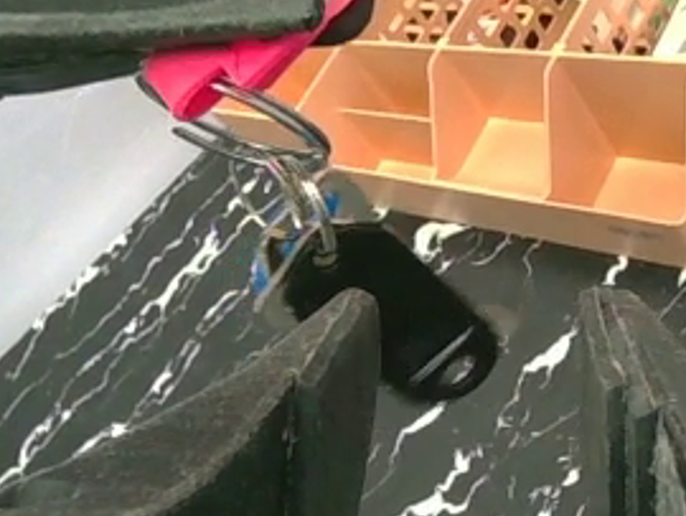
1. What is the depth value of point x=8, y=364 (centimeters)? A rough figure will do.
78 cm.
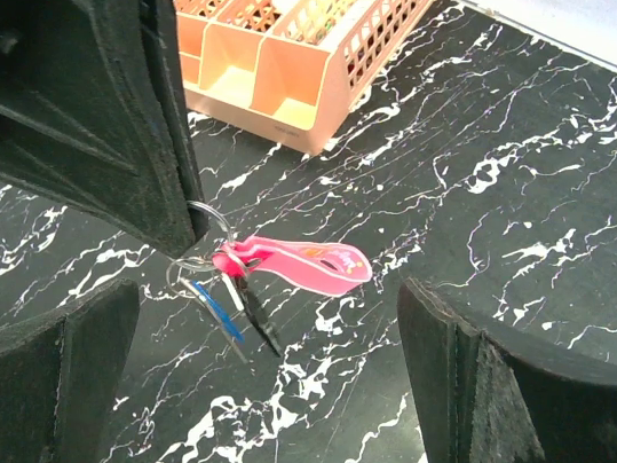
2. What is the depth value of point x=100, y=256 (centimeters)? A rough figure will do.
48 cm.
